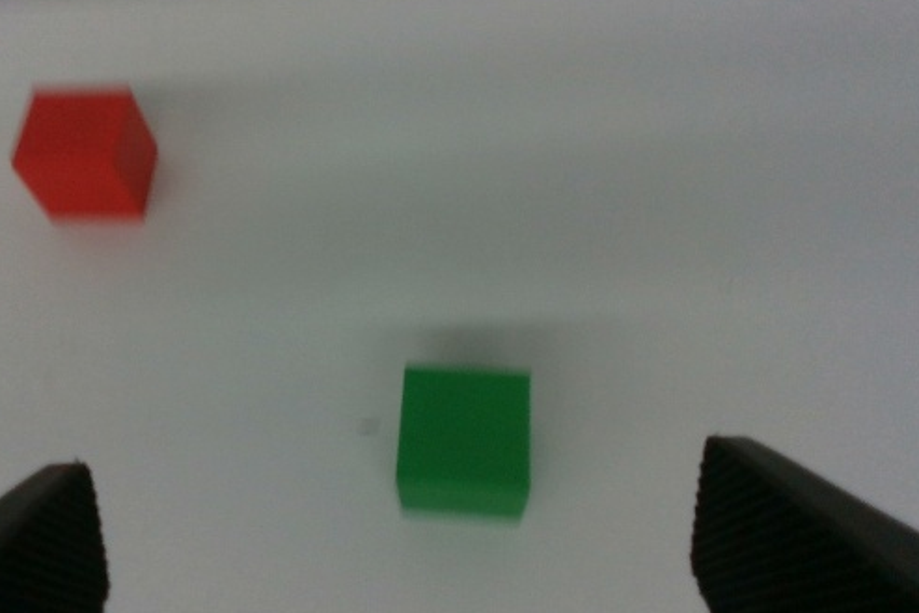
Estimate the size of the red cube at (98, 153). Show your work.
Real span ≈ 7.4 cm
Endpoints: (13, 156), (157, 152)
Span in pixels = √((157 − 13)² + (156 − 152)²) = 144 px
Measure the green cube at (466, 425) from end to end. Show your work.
Real span ≈ 6.0 cm
Endpoints: (460, 514), (470, 367)
Span in pixels = √((470 − 460)² + (514 − 367)²) = 147 px
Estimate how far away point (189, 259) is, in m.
0.43
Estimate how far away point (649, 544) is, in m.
0.34
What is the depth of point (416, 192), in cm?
42.7
